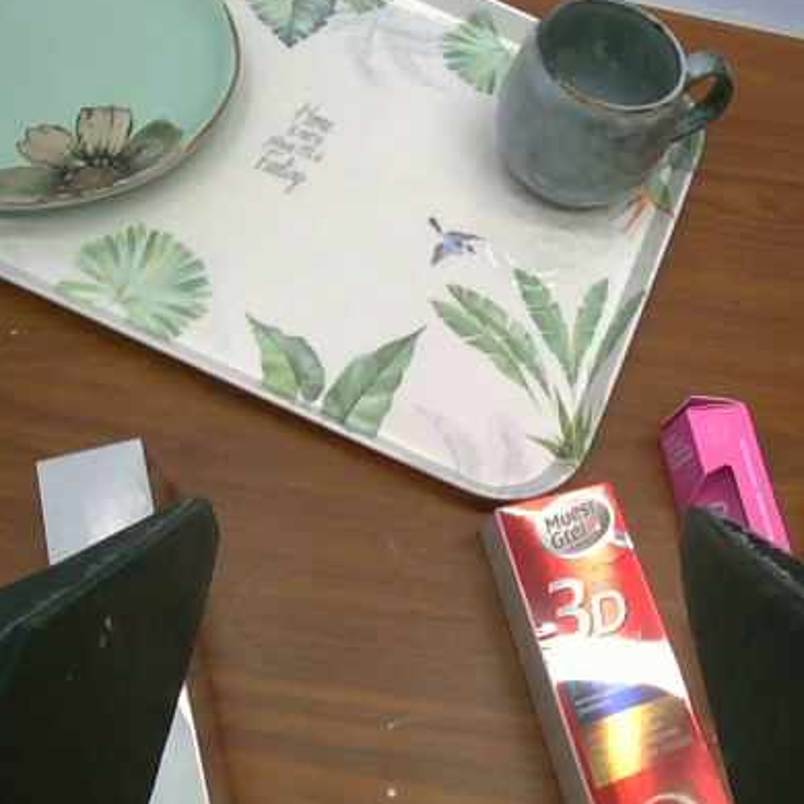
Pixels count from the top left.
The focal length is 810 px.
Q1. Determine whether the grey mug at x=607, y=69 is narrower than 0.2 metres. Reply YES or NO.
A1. YES.

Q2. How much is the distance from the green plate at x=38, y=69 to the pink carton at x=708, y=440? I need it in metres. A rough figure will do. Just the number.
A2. 0.41

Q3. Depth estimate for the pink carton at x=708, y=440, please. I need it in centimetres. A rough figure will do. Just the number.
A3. 39

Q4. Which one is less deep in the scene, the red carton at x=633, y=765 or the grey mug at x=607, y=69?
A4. red carton

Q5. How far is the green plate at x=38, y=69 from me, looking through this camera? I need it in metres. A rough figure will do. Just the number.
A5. 0.43

